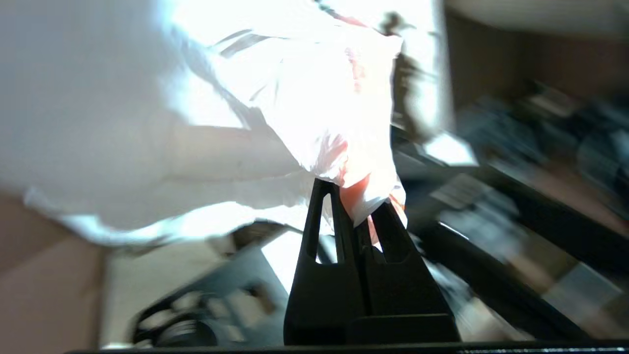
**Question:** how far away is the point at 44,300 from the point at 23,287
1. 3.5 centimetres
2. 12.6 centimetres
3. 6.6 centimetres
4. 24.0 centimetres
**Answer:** 1

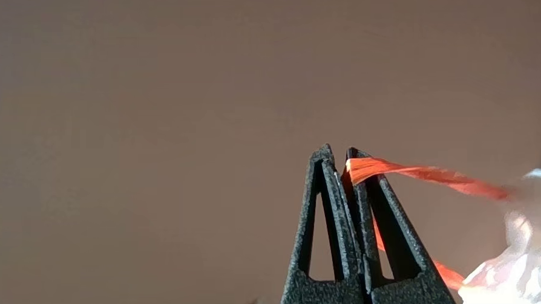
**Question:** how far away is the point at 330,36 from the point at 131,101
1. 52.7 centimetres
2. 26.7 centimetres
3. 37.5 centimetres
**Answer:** 3

